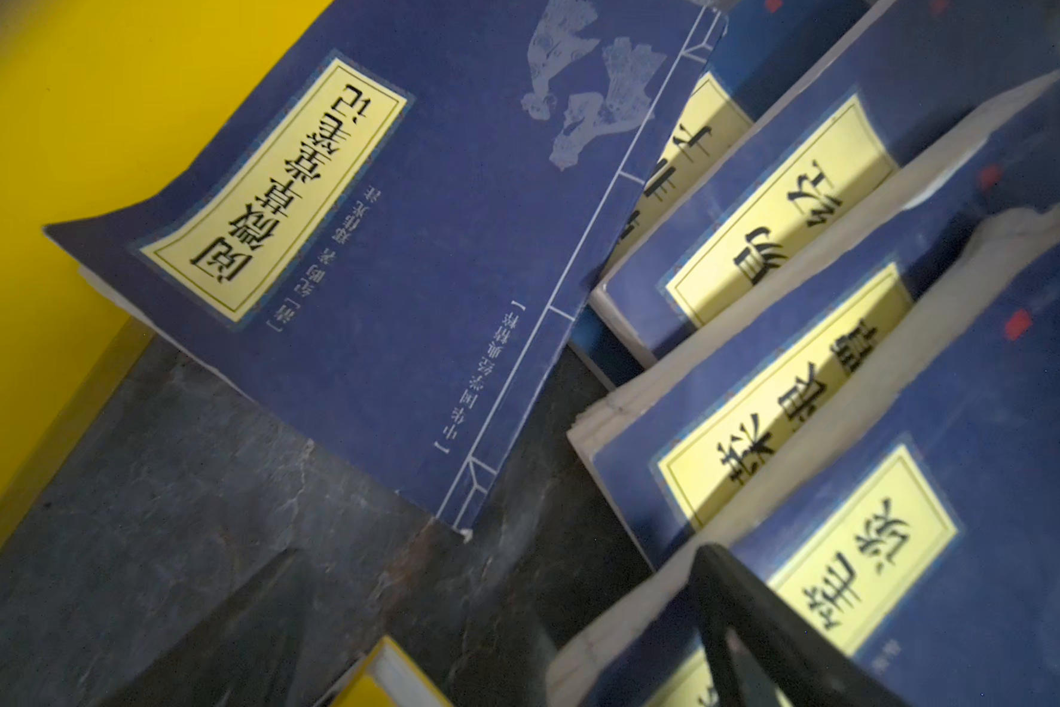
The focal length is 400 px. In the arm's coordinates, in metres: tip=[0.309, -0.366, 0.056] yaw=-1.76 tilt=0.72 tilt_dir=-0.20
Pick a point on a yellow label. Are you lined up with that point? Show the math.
Yellow label: pixel (226, 254)
Spot straight below the gripper: (489, 540)
Offset right in the picture ≈ -0.080 m
Offset up in the picture ≈ 0.080 m
Picture right, in the arm's axes = (cos(yaw), sin(yaw)) = (cos(-1.76), sin(-1.76)) = (-0.188, -0.982)
Picture up, in the arm's axes = (-sin(yaw), cos(yaw)) = (0.982, -0.188)
Move = offset right × picture right + offset up × picture up = -0.080 × (-0.188, -0.982) + 0.080 × (0.982, -0.188) = (0.094, 0.064) m
Goal = tip + move = (0.309, -0.366) + (0.094, 0.064) = (0.403, -0.302) m
Distance to move = √(0.094² + 0.064²) = 0.114 m
Lined up (within 0.02 m)? 0.114 ≥ 0.02, so no
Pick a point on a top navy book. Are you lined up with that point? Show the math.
Top navy book: pixel (374, 247)
Spot straight below the gripper: (489, 540)
Offset right in the picture ≈ -0.037 m
Offset up in the picture ≈ 0.086 m
Picture right, in the arm's axes = (cos(yaw), sin(yaw)) = (cos(-1.76), sin(-1.76)) = (-0.188, -0.982)
Picture up, in the arm's axes = (-sin(yaw), cos(yaw)) = (0.982, -0.188)
Move = offset right × picture right + offset up × picture up = -0.037 × (-0.188, -0.982) + 0.086 × (0.982, -0.188) = (0.091, 0.020) m
Goal = tip + move = (0.309, -0.366) + (0.091, 0.020) = (0.400, -0.346) m
Distance to move = √(0.091² + 0.020²) = 0.093 m
Lined up (within 0.02 m)? 0.093 ≥ 0.02, so no
